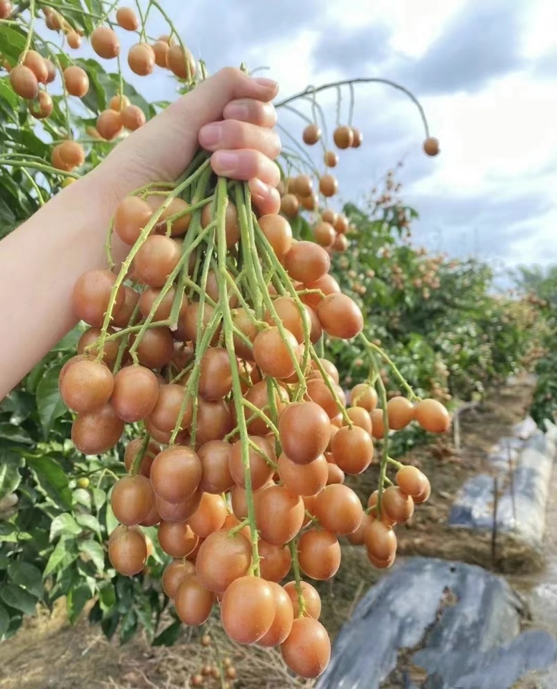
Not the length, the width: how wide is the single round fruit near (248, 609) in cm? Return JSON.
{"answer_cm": 2.2}
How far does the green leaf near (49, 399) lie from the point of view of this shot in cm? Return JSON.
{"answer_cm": 64.8}
